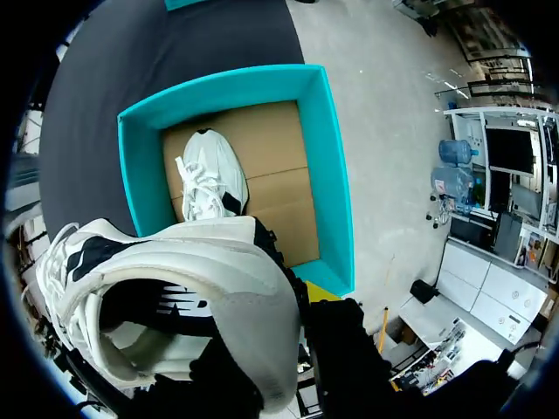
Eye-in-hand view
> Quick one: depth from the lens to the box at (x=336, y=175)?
25.2 cm
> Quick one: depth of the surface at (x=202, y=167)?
24.0 cm
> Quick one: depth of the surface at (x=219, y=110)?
28.1 cm
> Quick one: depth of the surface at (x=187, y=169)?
23.7 cm
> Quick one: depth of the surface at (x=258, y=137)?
32.0 cm
